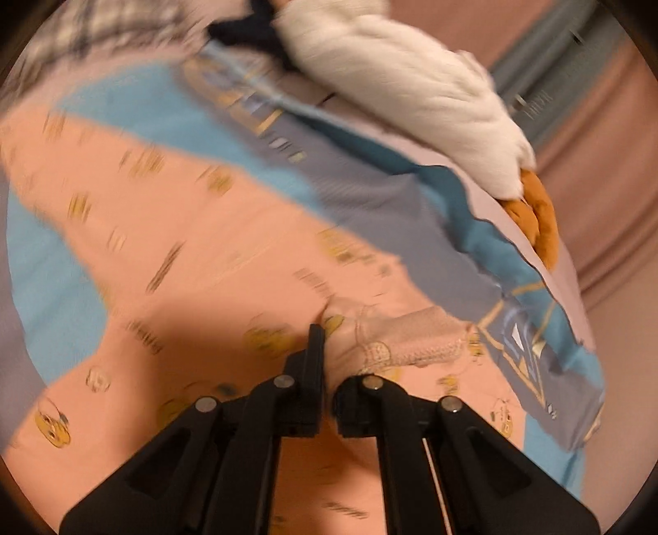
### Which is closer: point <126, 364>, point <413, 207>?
point <126, 364>

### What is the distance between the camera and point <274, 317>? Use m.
0.147 m

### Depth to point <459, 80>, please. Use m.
0.237 m

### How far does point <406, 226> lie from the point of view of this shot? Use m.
0.285 m

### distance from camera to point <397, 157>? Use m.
0.293 m

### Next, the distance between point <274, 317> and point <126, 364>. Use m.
0.092 m

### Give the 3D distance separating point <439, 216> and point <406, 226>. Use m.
0.070 m

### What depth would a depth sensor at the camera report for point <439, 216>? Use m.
0.317 m

